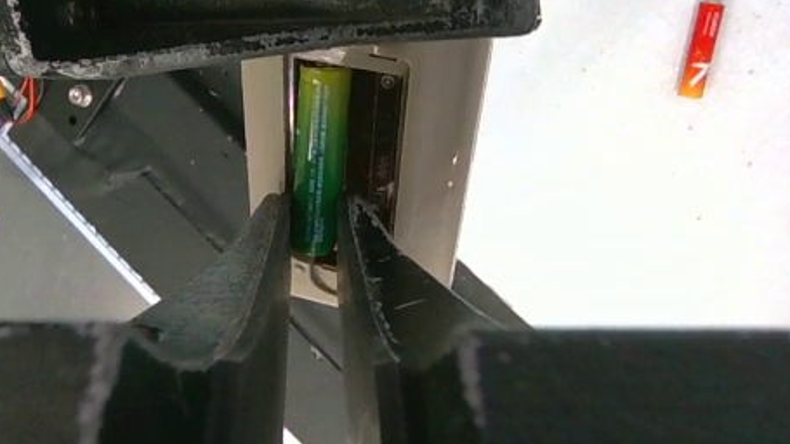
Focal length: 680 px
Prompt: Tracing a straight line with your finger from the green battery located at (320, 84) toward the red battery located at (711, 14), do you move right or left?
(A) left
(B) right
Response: B

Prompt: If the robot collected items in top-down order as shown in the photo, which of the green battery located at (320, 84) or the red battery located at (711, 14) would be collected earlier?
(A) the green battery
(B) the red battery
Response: B

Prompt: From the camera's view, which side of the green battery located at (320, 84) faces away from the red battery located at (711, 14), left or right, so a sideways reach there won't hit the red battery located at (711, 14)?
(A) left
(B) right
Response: A

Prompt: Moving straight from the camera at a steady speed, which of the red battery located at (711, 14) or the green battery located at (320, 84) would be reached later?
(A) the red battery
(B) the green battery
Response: A

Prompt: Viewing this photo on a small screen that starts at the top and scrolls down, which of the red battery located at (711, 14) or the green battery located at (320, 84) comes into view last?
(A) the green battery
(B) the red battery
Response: A

